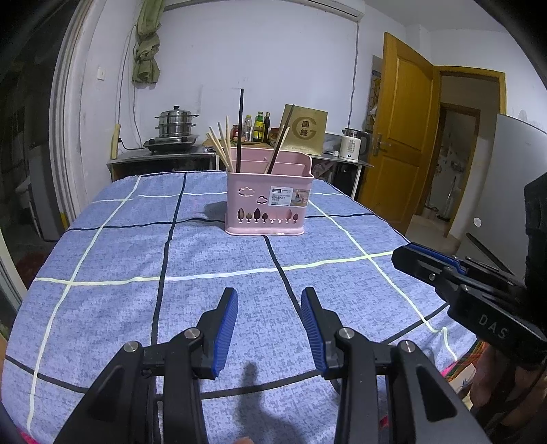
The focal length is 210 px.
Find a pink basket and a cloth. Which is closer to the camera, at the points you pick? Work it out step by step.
Pink basket: at (265, 204), depth ≈ 35.1 cm
Cloth: at (97, 295), depth ≈ 19.6 cm
Compare the depths: 19.6 < 35.1
Closer: cloth
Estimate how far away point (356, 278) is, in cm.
29.5
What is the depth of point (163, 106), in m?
1.279
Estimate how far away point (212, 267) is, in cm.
28.2
